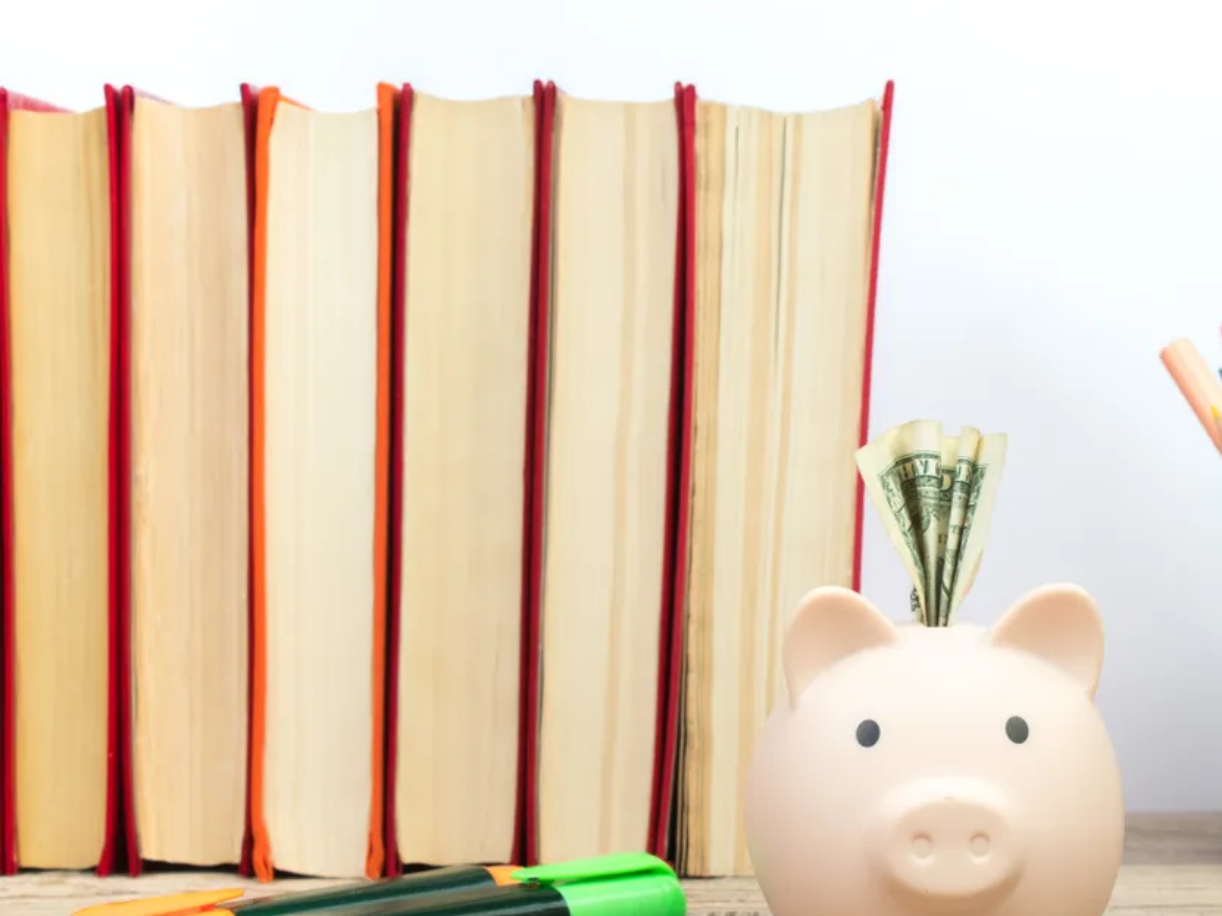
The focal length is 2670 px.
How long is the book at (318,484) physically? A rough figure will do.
193mm

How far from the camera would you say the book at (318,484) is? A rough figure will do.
678mm

